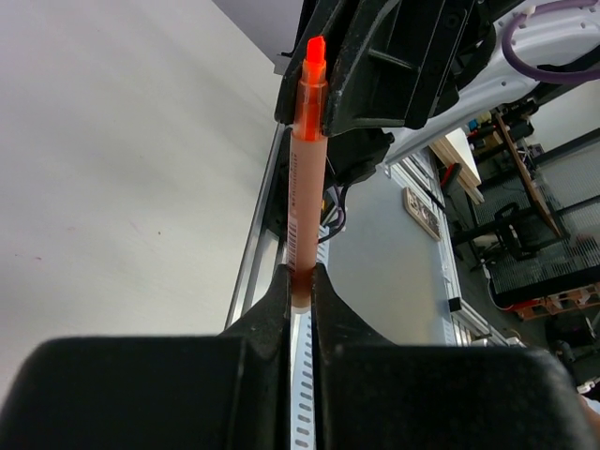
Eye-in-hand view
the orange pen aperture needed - 11 millimeters
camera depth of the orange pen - 105 millimeters
